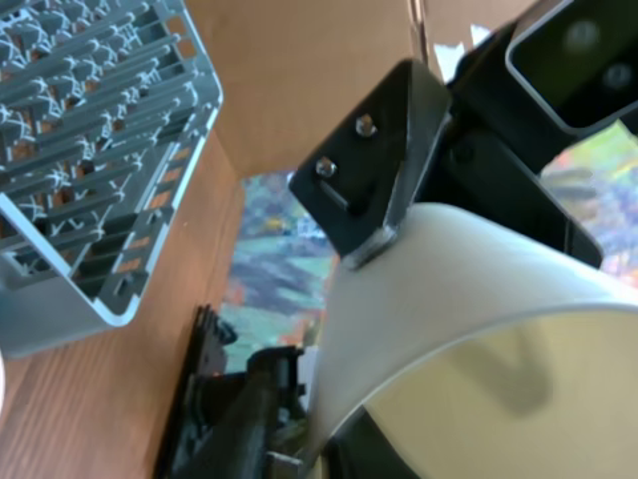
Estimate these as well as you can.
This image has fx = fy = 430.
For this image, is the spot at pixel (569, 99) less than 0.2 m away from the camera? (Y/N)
Y.
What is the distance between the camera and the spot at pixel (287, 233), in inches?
43.5 in.
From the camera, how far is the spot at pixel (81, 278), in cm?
38.7 cm.
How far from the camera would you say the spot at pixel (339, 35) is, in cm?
78.0 cm.
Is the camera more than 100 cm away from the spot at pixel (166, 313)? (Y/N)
N.
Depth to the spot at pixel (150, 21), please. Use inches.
23.7 in.
